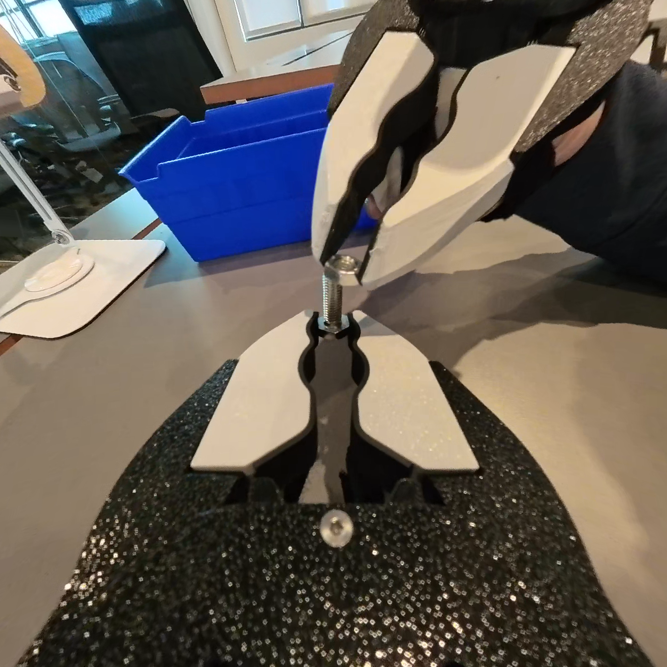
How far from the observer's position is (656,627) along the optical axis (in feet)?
0.340

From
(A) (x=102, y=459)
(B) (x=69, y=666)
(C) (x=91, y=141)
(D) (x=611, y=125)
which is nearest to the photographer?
(B) (x=69, y=666)

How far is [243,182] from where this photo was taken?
10.12 inches

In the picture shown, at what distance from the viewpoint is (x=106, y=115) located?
101.06 inches

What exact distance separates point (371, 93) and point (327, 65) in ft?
2.208

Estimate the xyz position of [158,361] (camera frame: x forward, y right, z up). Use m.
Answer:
(0.231, -0.144, -0.023)

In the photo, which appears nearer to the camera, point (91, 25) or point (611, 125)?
point (611, 125)

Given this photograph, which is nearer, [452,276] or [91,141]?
[452,276]

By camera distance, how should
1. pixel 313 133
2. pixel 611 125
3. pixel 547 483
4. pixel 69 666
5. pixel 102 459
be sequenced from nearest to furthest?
pixel 69 666, pixel 547 483, pixel 611 125, pixel 102 459, pixel 313 133

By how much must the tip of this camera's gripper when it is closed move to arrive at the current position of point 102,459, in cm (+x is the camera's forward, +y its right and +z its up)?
(3.7, -15.0, -9.0)

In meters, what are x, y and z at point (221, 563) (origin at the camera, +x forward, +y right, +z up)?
(0.045, -0.018, -0.037)

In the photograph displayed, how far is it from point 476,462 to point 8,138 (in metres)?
3.868

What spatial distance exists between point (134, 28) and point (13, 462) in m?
1.563

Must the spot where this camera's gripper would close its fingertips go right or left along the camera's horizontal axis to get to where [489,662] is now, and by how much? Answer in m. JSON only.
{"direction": "right", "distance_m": 0.020}

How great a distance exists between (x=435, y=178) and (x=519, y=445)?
3.13 inches

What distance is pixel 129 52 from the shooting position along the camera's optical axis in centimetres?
102.7

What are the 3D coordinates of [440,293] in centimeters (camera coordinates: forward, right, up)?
(23.4, 8.9, 3.3)

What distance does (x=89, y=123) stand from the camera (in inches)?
99.78

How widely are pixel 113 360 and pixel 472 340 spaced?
11.43 inches

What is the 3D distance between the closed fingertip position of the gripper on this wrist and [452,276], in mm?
150

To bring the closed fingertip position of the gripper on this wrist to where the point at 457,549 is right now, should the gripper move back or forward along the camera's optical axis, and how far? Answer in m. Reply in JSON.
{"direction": "back", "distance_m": 0.097}

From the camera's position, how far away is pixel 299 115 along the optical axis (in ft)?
1.245

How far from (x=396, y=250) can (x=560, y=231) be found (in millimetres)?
168

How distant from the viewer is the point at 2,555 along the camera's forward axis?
0.152 metres

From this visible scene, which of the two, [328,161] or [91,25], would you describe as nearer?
[328,161]

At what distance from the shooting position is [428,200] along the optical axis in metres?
0.086

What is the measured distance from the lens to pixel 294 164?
0.250 m
